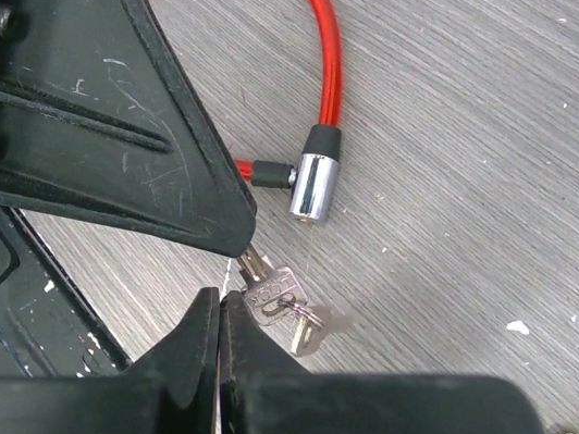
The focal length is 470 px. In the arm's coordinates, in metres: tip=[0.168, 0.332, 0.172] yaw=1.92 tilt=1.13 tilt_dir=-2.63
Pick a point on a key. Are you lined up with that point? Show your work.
Key: pixel (318, 323)
Where the gripper would land if lowered vertically: (299, 325)
Offset right in the image ~ 0.012 m
Offset up in the image ~ 0.001 m
Image right, in the arm's axes = (cos(yaw), sin(yaw)) = (cos(1.92), sin(1.92)) = (-0.342, 0.940)
Image up, in the arm's axes = (-sin(yaw), cos(yaw)) = (-0.940, -0.342)
Move = offset right * image right + offset up * image up = 0.012 * (-0.342, 0.940) + 0.001 * (-0.940, -0.342) = (-0.005, 0.011) m
New position = tip + move = (0.168, 0.332) + (-0.005, 0.011) = (0.163, 0.343) m
Length of the move = sqrt((-0.005)**2 + 0.011**2) = 0.012 m
Lined up (within 0.02 m)? 0.012 < 0.02, so yes
